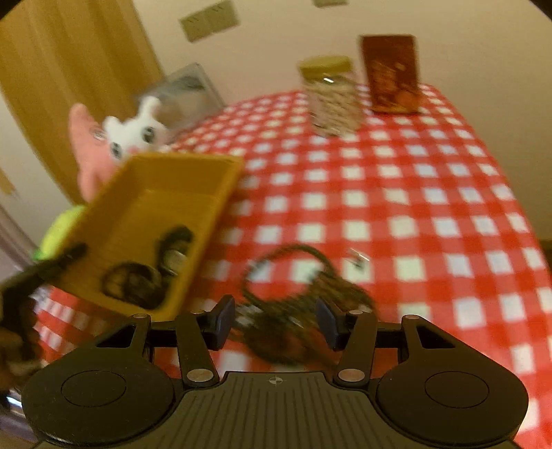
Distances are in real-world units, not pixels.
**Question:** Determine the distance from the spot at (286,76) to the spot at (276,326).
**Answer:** Approx. 695 mm

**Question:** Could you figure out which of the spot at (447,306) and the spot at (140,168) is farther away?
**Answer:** The spot at (140,168)

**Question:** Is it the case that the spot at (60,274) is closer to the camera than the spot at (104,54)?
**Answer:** Yes

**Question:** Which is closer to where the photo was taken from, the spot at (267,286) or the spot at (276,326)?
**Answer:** The spot at (276,326)

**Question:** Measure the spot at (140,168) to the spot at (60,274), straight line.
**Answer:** Approx. 231 mm

